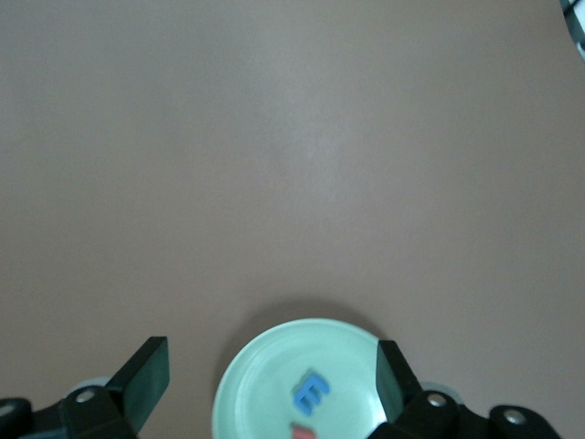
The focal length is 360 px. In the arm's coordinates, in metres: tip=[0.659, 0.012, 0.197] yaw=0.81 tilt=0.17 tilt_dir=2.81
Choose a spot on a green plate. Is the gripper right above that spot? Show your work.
Green plate: pixel (325, 354)
Where the gripper would land: (300, 297)
Gap right in the image ≈ 0.025 m
Gap up in the image ≈ -0.057 m
Image right, in the arm's axes = (cos(yaw), sin(yaw)) = (cos(0.81), sin(0.81)) = (0.689, 0.724)
Image up, in the arm's axes = (-sin(yaw), cos(yaw)) = (-0.724, 0.689)
Move = gap right × image right + gap up × image up = 0.025 × (0.689, 0.724) + (-0.057) × (-0.724, 0.689) = (0.058, -0.021) m
Target = tip + move = (0.659, 0.012) + (0.058, -0.021) = (0.717, -0.009) m
Length of the move = √(0.058² + (-0.021)²) = 0.062 m
Lined up (within 0.02 m)? 0.062 ≥ 0.02, so no
